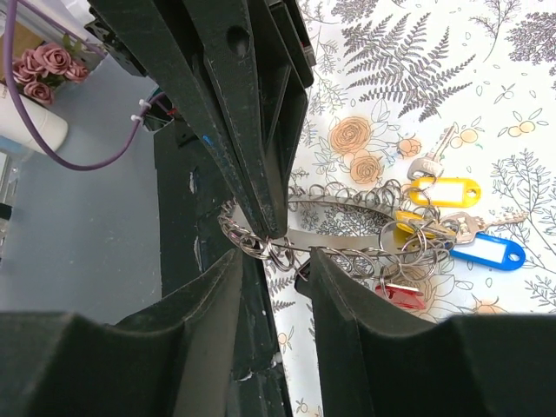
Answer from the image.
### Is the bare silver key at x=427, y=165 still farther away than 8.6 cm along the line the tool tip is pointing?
yes

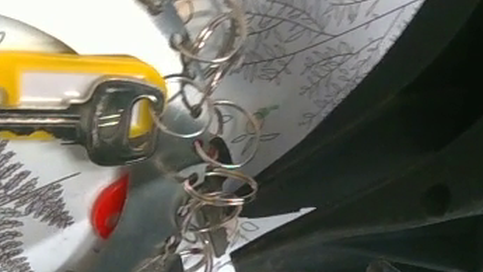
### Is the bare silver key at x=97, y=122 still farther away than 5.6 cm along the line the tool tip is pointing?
no

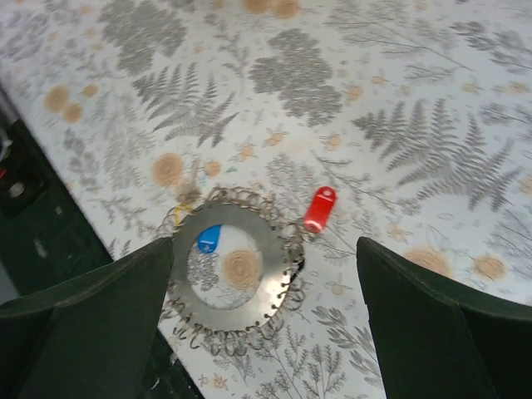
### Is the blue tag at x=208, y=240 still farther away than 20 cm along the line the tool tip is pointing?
no

